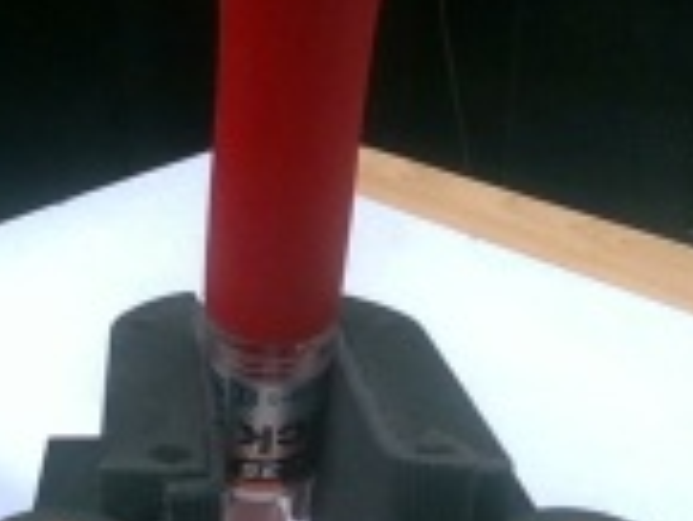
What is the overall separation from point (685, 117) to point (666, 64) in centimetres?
9.2

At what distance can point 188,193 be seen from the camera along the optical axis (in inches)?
23.05

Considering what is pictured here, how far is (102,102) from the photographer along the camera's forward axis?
51.36 inches

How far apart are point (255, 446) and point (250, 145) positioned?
30 millimetres

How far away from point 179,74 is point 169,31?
0.193 feet

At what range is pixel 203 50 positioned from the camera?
54.53 inches

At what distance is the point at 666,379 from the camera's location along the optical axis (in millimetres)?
417

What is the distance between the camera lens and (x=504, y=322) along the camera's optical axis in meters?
0.454

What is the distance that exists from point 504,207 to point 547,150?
3.029 feet

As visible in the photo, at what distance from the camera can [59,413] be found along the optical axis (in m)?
0.386

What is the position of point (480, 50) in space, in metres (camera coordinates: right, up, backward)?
(0.170, 0.279, -1.461)

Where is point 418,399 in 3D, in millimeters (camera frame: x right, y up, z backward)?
(5, -11, -85)

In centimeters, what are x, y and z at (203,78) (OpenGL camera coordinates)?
(-19.5, 24.3, -139.7)

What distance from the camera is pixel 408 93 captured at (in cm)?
151.2

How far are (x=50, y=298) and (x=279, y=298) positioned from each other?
40.8 cm

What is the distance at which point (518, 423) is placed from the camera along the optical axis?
389 mm

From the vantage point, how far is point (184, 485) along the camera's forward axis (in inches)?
2.77
